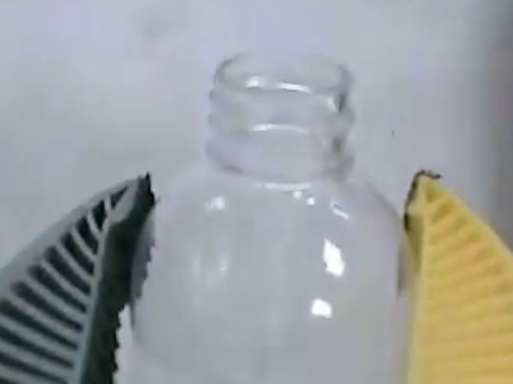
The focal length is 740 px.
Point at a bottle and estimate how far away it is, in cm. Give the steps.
Pixel: (267, 298)
Endpoints: (134, 264), (402, 272)
Size in the image = sqrt((402 - 134)^2 + (272 - 264)^2) = 268 px
True size ≈ 4.1 cm
Depth = focal length * true size / size in the image = 740 * 4.1 / 268 = 11.3 cm
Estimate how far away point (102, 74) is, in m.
0.23
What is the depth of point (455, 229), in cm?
11.4
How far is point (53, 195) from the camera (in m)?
0.20
